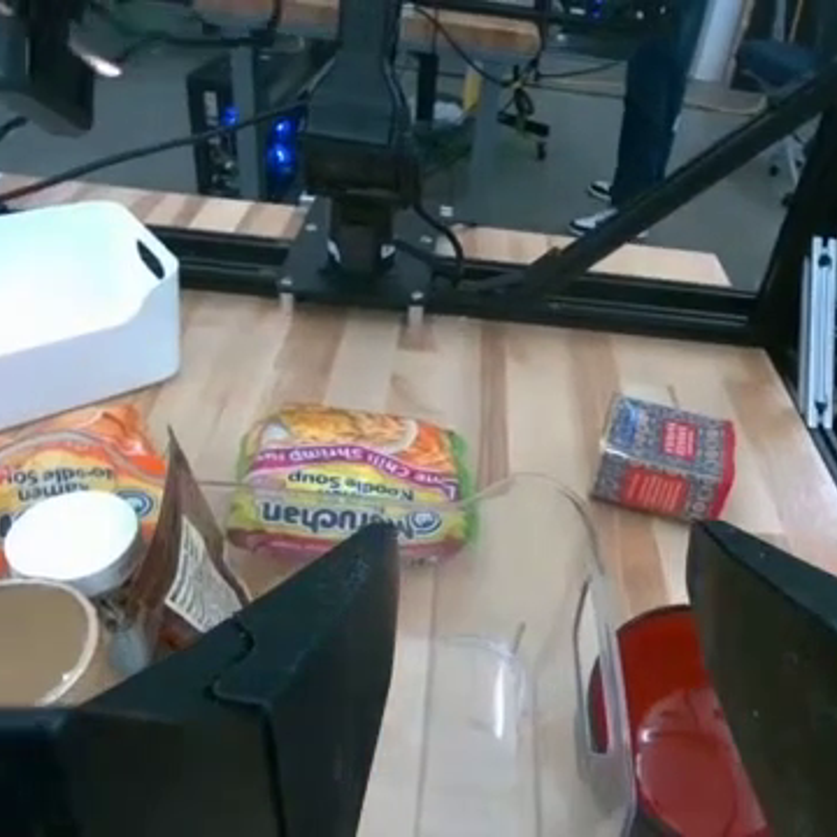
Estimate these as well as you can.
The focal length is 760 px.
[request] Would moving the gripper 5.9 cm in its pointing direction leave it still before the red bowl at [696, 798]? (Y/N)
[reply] Y
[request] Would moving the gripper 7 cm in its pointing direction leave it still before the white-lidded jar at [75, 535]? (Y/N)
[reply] Y
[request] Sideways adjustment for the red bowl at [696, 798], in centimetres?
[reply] Should be 7.6 cm right.
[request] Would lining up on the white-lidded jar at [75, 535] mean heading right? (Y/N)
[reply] N
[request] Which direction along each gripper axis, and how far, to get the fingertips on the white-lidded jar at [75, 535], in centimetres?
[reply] Go 16.1 cm left, 7.6 cm down and 14.6 cm forward.
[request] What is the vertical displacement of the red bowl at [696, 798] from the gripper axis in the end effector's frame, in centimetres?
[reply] Roughly 19.4 cm down.
